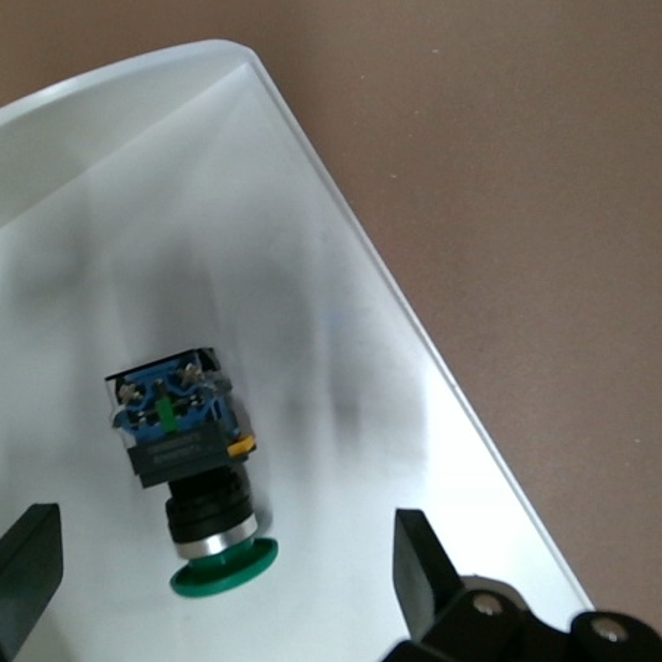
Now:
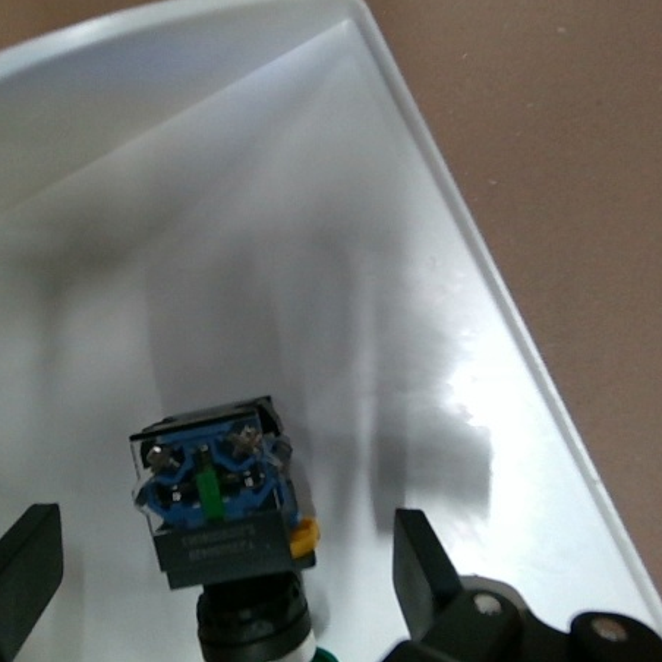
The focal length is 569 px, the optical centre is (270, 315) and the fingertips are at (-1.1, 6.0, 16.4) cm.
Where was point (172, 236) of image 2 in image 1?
[127, 236]
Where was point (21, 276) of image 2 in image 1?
[15, 276]
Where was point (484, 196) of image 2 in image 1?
[388, 188]
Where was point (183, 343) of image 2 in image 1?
[144, 314]
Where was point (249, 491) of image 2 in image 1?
[194, 409]
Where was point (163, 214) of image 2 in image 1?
[118, 221]
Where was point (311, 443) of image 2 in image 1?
[246, 380]
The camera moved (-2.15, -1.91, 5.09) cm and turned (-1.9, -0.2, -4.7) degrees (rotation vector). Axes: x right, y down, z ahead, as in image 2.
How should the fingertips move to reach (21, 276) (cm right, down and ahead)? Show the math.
Match in image 1: (15, 276)
Lens distortion: small
With the camera's turn undone = (15, 276) rotated by (1.9, 0.2, 4.7) degrees = (21, 236)
Disparity in y = 236 - 276 = -40 px
Pixels from centre = 236 - 315 = -79 px
Depth = (focal length * move down - pixels from centre * move ahead) / disparity = (569 * (-1.91) - (-79) * 5.09) / (-40) = (-1086.79 - (-402.11)) / (-40) = -684.68 / (-40) = 17.1 cm
Right of the camera = (x - centre x) * depth / focal length = (21 - 270) * 17.1 / 569 = -7.5 cm
Down from the camera = (y - centre y) * depth / focal length = (276 - 315) * 17.1 / 569 = -1.2 cm
From the fingertips = (right, down, depth) - fingertips = (-7.5, -1.2, 17.1) - (-1.1, 6.0, 16.4) = (-6.4, -7.2, 0.7) cm
Is that point where the fingertips would close? no
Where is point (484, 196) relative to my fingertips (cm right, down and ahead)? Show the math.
Match in image 1: (388, 188)
Lens distortion: small
With the camera's turn undone = (388, 188) rotated by (1.9, 0.2, 4.7) degrees = (402, 178)
Disparity in x = 402 - 484 = -82 px
Pixels from centre = 402 - 270 = 132 px
Depth = (focal length * move right - pixels from centre * move ahead) / disparity = (569 * (-2.15) - 132 * 5.09) / (-82) = (-1223.35 - 671.88) / (-82) = -1895.23 / (-82) = 23.1 cm
Right of the camera = (x - centre x) * depth / focal length = (484 - 270) * 23.1 / 569 = 8.7 cm
Down from the camera = (y - centre y) * depth / focal length = (196 - 315) * 23.1 / 569 = -4.8 cm
From the fingertips = (right, down, depth) - fingertips = (8.7, -4.8, 23.1) - (-1.1, 6.0, 16.4) = (9.8, -10.8, 6.7) cm
Is that point where the fingertips would close? no
